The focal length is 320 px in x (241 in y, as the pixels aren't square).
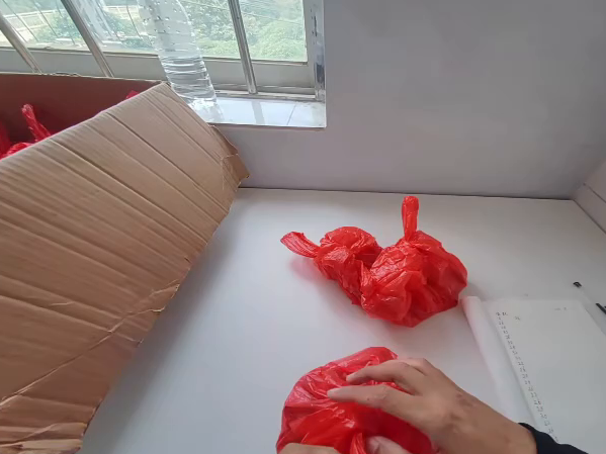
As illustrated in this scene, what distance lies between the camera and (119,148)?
39.2 cm

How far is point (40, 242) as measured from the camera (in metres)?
0.30

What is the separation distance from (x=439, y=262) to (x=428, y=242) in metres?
0.04

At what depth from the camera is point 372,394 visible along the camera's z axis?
22.0 centimetres

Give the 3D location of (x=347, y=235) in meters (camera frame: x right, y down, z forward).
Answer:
(0.062, 0.015, 0.440)

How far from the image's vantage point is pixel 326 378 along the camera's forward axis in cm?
29.6

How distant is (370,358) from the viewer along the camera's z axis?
0.32 m

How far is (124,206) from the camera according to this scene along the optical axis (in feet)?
1.20

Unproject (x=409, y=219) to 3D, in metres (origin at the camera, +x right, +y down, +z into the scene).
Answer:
(0.140, -0.014, 0.405)

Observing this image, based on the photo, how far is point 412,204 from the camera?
40.5 cm

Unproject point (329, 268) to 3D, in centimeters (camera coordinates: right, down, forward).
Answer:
(3.3, 6.9, 39.5)

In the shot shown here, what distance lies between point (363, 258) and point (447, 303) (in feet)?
0.44

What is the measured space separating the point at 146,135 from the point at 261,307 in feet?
1.19

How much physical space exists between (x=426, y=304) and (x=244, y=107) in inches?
23.95

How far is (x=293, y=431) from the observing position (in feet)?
0.88

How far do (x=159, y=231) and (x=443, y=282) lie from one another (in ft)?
1.11

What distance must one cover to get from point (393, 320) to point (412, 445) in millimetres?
148

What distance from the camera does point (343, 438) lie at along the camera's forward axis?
8.64 inches
